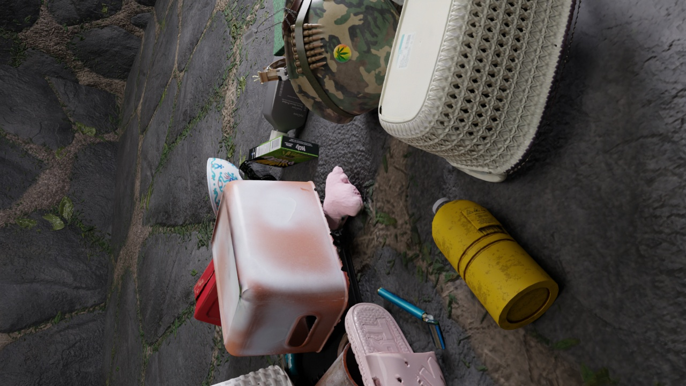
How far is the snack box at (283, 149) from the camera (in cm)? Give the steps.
Edge pixels: (252, 148), (318, 157)
True size: about 13.1 cm
Apparent size = sqrt((318 - 252)^2 + (157 - 148)^2) = 67 px
Focal length: about 490 px
Depth = focal length * true size / apparent size = 490 * 13.1 / 67 = 95.8 cm
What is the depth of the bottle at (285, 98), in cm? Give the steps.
Edge pixels: (274, 57), (294, 129)
True size: about 15.2 cm
Apparent size = sqrt((294 - 274)^2 + (129 - 57)^2) = 75 px
Depth = focal length * true size / apparent size = 490 * 15.2 / 75 = 99.3 cm
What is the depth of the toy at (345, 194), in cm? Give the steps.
Edge pixels: (336, 165), (336, 229)
True size: about 10.4 cm
Apparent size = 229 - 165 = 64 px
Depth = focal length * true size / apparent size = 490 * 10.4 / 64 = 79.6 cm
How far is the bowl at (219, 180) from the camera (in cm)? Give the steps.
Edge pixels: (209, 157), (215, 215)
True size: about 13.8 cm
Apparent size = sqrt((215 - 209)^2 + (215 - 157)^2) = 58 px
Depth = focal length * true size / apparent size = 490 * 13.8 / 58 = 116.6 cm
